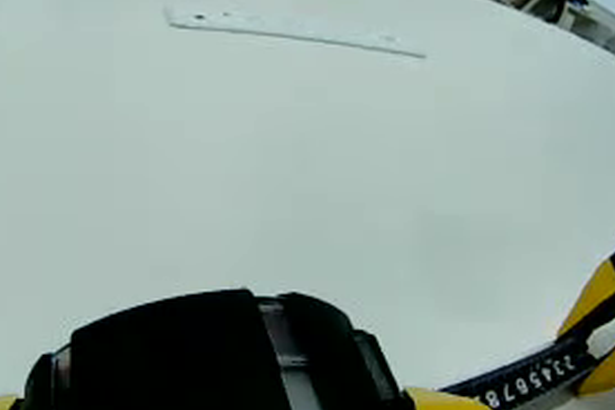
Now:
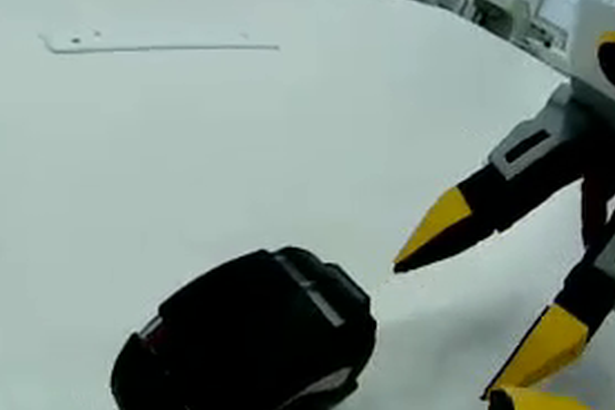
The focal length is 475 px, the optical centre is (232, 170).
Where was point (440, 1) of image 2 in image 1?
[606, 44]
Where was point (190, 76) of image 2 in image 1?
[314, 71]
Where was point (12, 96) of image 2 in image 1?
[114, 63]
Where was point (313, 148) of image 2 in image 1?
[430, 168]
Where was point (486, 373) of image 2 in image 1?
out of view
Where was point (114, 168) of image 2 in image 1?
[194, 151]
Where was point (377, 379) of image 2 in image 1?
out of view
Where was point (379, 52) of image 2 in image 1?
[531, 80]
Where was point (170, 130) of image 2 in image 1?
[272, 122]
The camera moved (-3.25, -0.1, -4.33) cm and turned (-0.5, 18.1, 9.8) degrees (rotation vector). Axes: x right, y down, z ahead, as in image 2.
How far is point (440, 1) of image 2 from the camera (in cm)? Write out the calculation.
Match in image 1: (606, 44)
Lens distortion: too large to triangulate
Depth by eye ≈ 532.1 cm
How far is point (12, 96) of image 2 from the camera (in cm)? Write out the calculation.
Match in image 1: (114, 63)
Lens distortion: too large to triangulate
Depth by eye ≈ 34.8 cm
